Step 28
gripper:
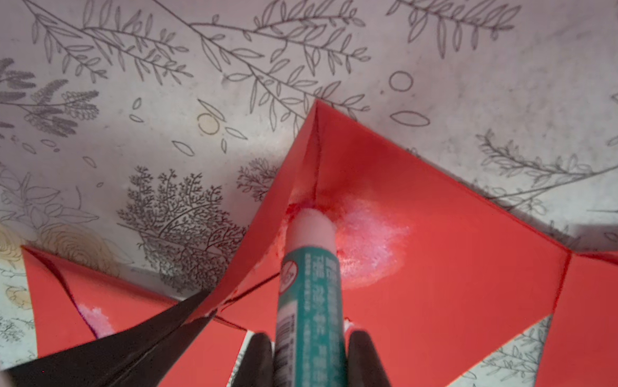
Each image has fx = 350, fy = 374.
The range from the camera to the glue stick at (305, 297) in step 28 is 9.5 cm.
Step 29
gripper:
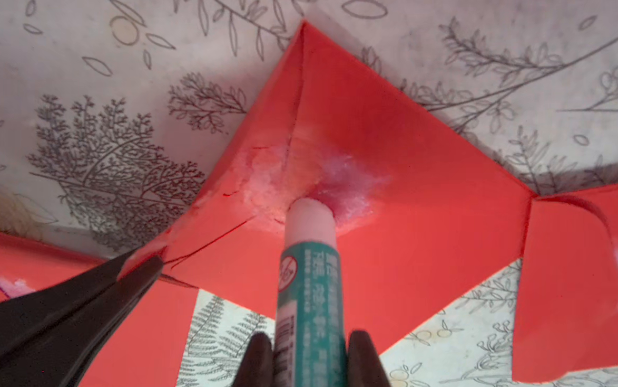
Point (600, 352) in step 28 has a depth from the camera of 14.8 cm.
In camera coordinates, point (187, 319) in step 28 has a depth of 13.7 cm.
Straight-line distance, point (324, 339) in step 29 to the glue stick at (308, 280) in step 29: 1.6 cm.
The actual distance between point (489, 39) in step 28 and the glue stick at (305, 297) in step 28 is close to 8.5 cm.
